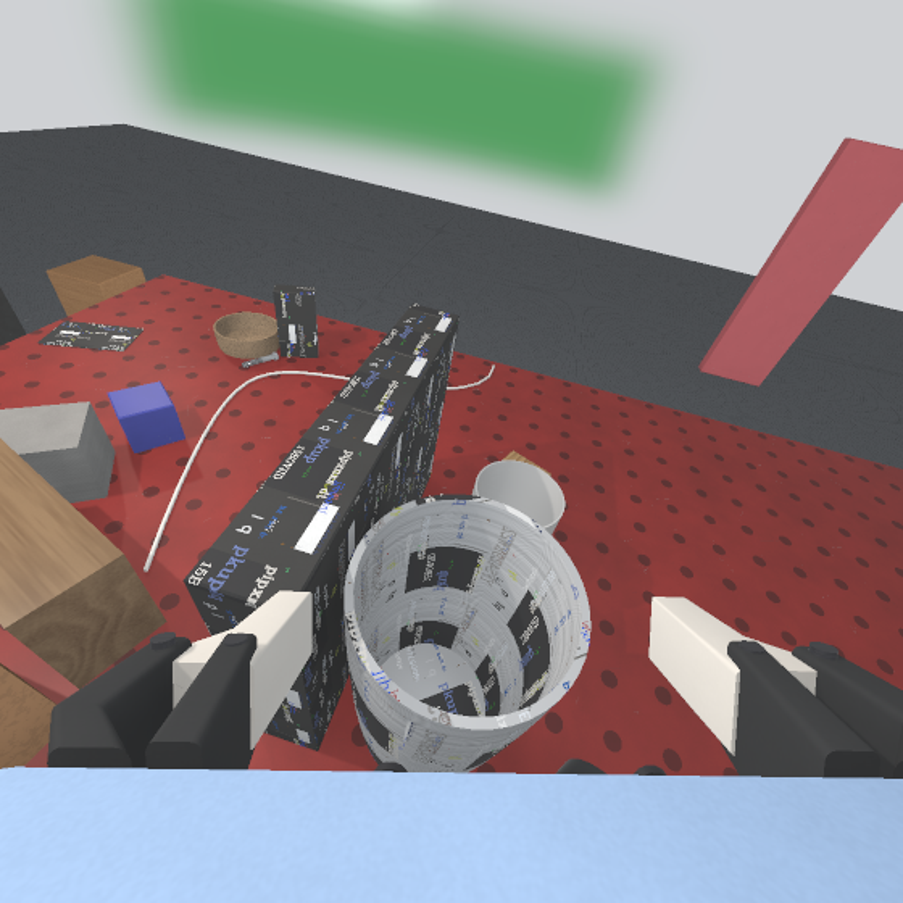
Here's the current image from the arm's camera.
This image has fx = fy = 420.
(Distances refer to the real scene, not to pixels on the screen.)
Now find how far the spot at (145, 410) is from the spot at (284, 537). roughly 30 cm
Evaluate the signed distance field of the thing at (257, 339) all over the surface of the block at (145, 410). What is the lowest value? roughly 12 cm
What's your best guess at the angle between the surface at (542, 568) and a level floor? roughly 89 deg
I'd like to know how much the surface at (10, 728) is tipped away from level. roughly 90 deg
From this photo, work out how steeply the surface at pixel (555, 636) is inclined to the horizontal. roughly 89 deg
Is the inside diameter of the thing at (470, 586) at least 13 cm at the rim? no
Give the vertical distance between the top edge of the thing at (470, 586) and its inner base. roughly 14 cm
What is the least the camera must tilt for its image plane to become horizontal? roughly 48 deg
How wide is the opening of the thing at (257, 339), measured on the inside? roughly 7 cm
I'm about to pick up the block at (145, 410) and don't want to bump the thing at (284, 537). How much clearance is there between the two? roughly 19 cm
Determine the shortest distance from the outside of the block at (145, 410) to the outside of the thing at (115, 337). roughly 14 cm
